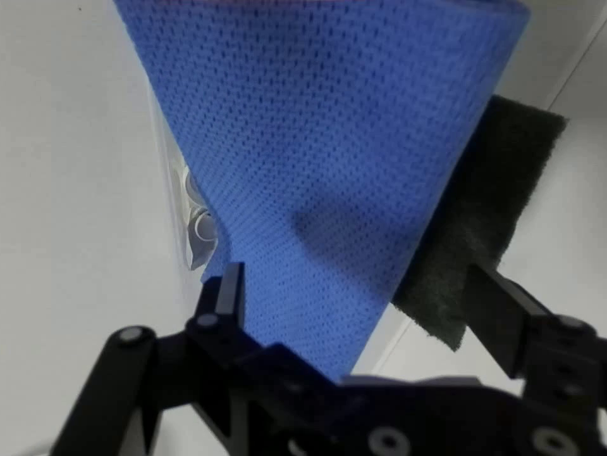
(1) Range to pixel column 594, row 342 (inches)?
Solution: 4.9
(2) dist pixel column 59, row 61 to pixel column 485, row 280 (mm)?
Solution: 197
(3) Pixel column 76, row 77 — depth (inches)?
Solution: 8.2
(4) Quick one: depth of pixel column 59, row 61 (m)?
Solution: 0.201
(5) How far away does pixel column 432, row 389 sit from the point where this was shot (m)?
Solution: 0.102
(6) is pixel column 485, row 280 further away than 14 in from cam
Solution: No.
